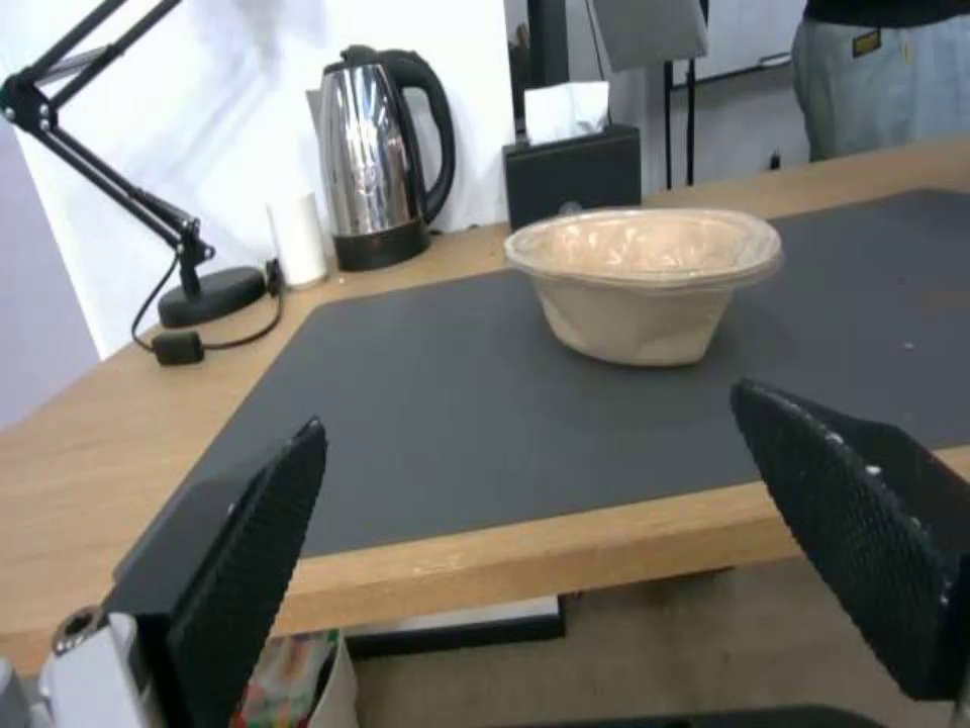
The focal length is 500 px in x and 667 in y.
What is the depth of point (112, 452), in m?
0.375
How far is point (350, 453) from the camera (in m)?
0.313
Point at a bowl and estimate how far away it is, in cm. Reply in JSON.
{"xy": [644, 280], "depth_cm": 28.7}
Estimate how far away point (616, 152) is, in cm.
66.5
